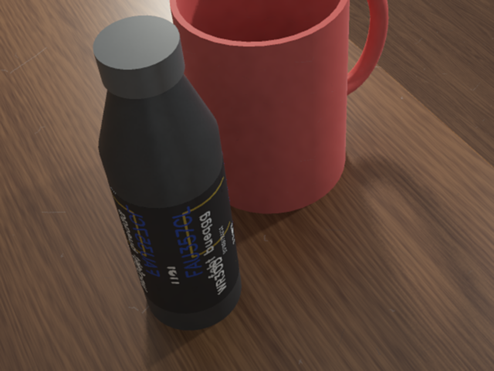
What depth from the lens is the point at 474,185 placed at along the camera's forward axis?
15.72 inches

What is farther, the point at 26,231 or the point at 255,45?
the point at 26,231

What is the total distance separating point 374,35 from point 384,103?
2.18 inches

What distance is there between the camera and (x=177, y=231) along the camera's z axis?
0.978 ft

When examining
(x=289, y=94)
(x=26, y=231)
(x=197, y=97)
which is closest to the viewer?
(x=197, y=97)

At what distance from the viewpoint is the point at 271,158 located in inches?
14.41

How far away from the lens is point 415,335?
0.343 m

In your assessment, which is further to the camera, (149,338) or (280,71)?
(149,338)

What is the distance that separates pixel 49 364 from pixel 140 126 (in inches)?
5.63

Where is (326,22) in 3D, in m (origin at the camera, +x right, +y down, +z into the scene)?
(0.034, -0.070, 0.322)

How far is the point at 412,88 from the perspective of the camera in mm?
1471

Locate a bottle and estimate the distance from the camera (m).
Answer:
(167, 175), 0.275 m

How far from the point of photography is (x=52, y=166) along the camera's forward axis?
0.434m

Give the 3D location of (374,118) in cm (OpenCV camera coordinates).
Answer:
(7.5, -3.9, 43.9)

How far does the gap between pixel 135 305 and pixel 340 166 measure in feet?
0.429

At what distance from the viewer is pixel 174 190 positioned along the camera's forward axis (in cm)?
28.1

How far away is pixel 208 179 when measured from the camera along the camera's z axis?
0.288m

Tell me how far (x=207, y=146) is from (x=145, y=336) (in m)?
0.117
